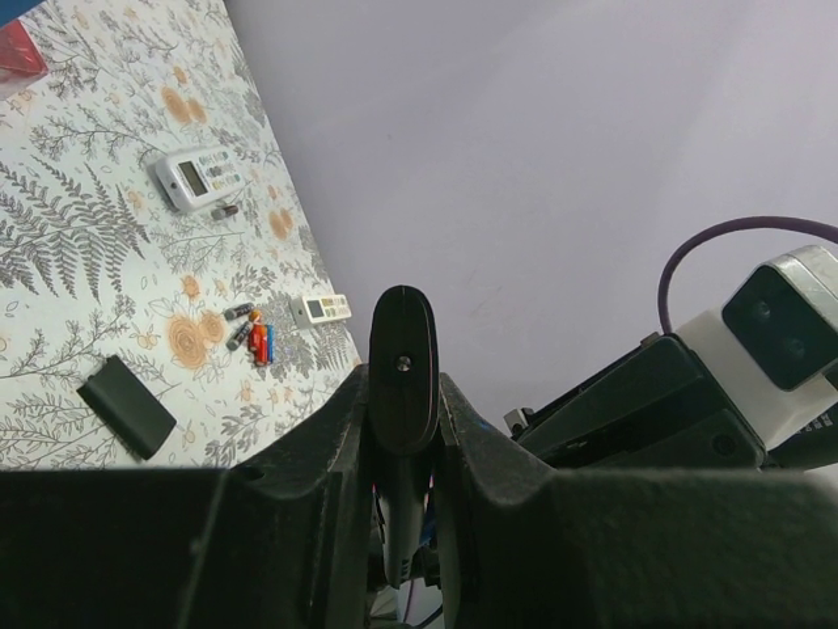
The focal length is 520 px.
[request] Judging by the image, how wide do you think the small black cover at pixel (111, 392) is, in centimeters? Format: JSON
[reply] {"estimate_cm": 3.5}
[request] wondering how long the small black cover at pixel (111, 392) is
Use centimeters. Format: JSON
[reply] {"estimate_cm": 5.9}
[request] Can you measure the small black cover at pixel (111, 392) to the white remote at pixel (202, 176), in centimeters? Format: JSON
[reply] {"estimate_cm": 24.2}
